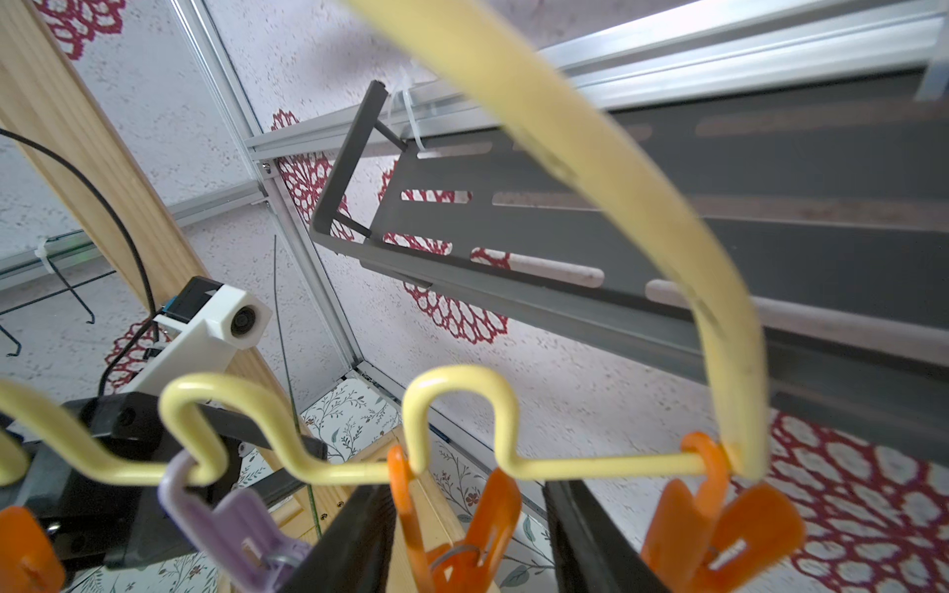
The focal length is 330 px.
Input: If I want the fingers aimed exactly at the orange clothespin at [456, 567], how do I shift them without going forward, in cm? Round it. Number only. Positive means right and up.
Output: +0, -2
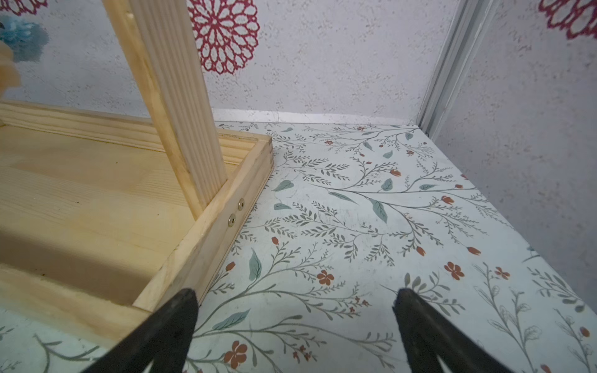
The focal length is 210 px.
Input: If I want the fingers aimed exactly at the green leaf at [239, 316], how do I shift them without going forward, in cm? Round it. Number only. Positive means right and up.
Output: -5, -8
